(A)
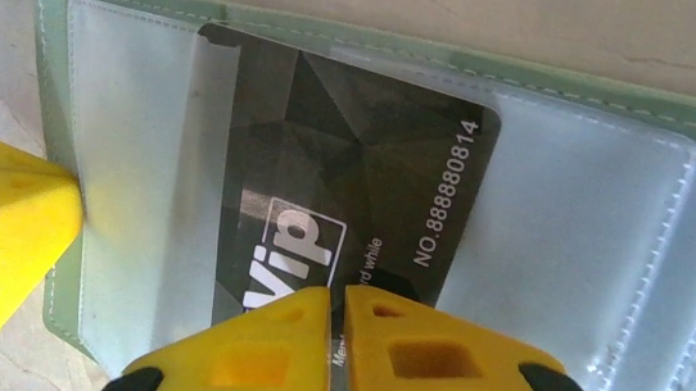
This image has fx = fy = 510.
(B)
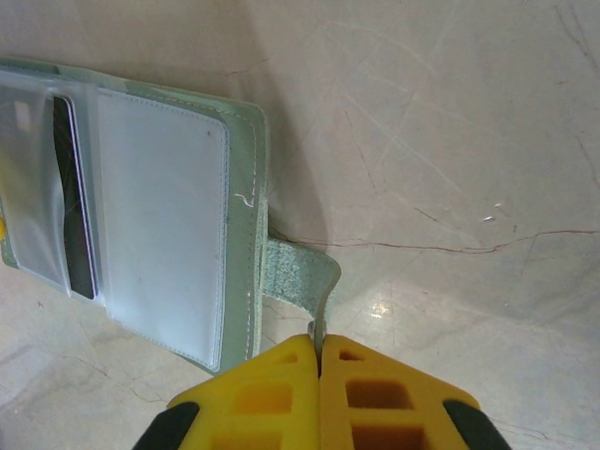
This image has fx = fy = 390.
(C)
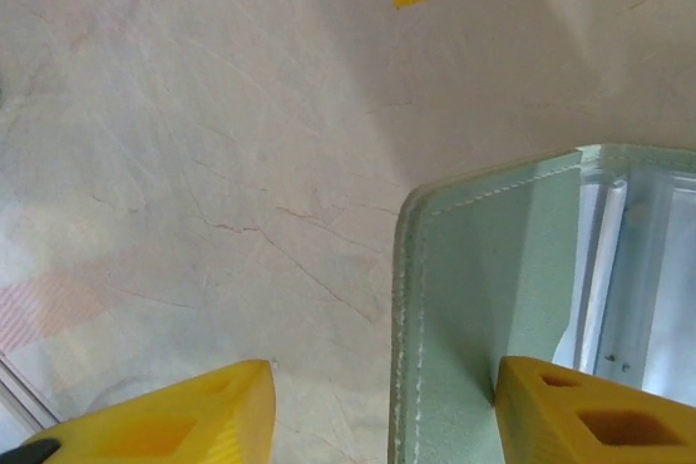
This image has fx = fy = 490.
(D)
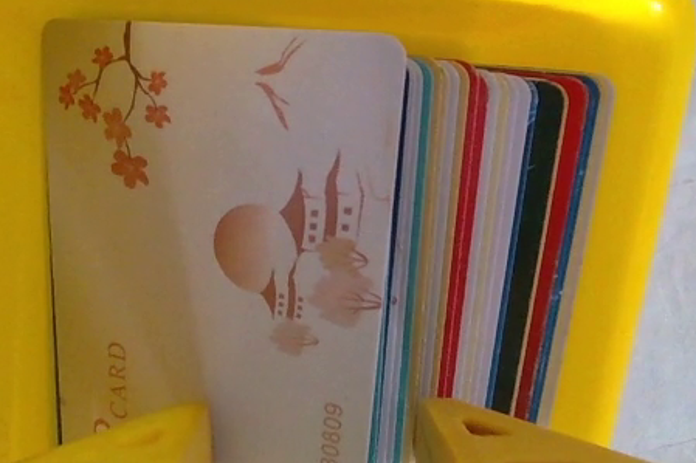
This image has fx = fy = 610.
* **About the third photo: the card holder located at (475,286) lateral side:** right
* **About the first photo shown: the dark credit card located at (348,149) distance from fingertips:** 3.1 cm
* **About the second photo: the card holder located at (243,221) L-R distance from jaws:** left: 2.2 cm
